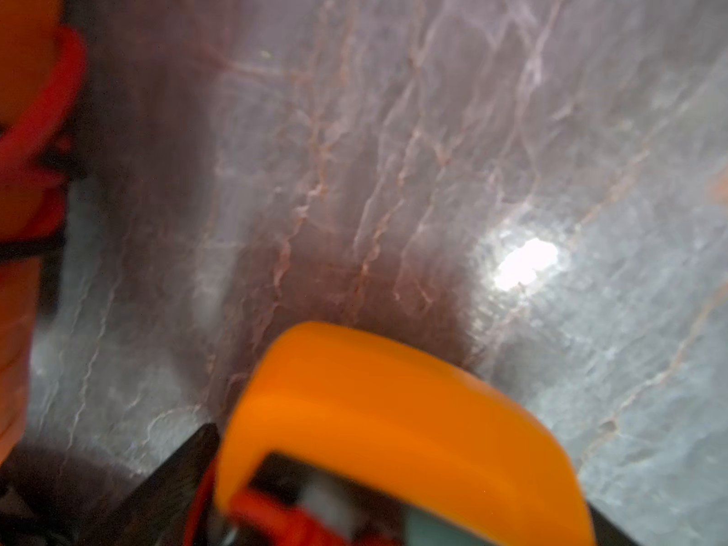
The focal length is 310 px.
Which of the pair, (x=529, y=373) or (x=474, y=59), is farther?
(x=529, y=373)

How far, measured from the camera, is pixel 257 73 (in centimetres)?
6.6

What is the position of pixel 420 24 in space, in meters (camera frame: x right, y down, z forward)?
(0.012, -0.048, 0.063)

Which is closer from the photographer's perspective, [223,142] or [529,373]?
[223,142]

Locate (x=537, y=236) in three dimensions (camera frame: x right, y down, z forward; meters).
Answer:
(0.043, -0.008, 0.078)

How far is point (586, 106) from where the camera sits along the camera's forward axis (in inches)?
2.69

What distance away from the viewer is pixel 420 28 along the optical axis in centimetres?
6.3

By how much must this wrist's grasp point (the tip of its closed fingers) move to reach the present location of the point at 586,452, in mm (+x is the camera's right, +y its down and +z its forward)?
(75, 4, 6)

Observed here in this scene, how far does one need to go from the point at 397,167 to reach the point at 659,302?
7.6 cm

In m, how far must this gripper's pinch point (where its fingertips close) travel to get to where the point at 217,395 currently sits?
0.045

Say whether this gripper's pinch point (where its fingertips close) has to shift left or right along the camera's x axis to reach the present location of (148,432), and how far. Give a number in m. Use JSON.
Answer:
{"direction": "left", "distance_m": 0.070}

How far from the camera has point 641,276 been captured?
0.082 metres

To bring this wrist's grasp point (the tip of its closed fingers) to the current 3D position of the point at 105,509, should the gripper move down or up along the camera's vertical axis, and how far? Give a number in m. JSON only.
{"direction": "down", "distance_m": 0.038}

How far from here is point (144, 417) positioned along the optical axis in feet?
0.329

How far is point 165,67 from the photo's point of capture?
66mm

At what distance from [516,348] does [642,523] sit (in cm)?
8.4

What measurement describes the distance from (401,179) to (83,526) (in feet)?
0.580

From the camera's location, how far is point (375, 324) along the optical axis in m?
0.087

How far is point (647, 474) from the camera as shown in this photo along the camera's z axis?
4.11 inches

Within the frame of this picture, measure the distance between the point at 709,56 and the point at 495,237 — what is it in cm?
5.2

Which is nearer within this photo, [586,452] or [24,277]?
[24,277]

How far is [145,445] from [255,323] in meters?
0.065

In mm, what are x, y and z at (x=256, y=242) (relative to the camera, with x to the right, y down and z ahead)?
(-29, -7, 79)

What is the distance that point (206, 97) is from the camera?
0.222 ft

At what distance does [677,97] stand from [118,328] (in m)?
0.151
